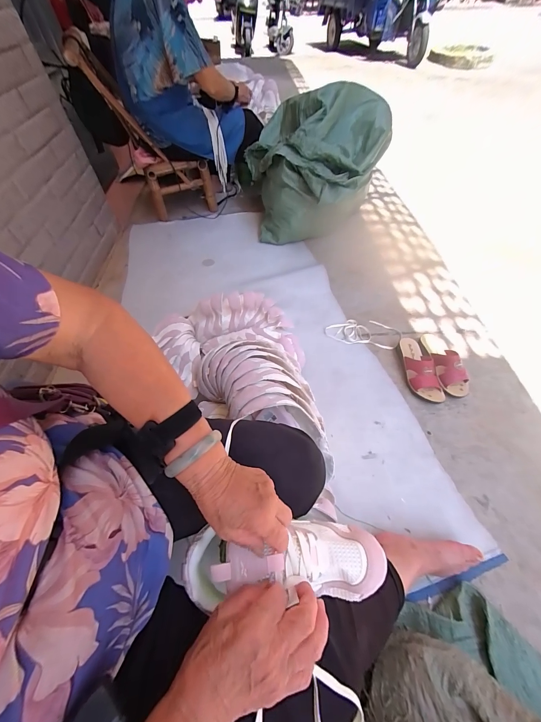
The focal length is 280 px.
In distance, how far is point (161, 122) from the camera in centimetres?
101.8

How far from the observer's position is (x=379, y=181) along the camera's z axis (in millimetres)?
1579

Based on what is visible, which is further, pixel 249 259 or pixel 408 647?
pixel 249 259

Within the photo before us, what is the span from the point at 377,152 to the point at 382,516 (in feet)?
4.088

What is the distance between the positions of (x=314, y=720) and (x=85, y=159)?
4.956 feet

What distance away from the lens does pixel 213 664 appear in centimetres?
22.8

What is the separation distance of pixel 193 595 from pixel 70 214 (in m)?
1.128

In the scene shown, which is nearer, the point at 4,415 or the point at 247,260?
the point at 4,415

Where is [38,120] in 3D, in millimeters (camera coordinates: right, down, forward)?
(-682, -708, 799)

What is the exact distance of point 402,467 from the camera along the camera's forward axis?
71.3 centimetres

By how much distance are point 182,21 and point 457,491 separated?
1541 millimetres

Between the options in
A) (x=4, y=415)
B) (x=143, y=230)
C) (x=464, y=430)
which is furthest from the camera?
(x=143, y=230)

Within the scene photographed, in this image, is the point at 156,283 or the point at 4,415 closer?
the point at 4,415

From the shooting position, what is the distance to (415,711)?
419 mm

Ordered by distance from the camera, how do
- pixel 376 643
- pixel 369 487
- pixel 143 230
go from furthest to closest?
pixel 143 230
pixel 369 487
pixel 376 643

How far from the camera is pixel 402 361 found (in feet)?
2.923

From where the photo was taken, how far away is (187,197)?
4.742 feet

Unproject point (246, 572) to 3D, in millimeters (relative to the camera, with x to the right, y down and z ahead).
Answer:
(-26, 228, 306)

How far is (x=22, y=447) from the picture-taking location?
0.640 ft

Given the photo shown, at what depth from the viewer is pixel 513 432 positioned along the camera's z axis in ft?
2.581

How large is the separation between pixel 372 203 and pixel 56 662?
1800 mm

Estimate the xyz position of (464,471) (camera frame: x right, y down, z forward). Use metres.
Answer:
(0.498, 0.280, 0.719)

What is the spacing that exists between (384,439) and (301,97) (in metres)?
1.333
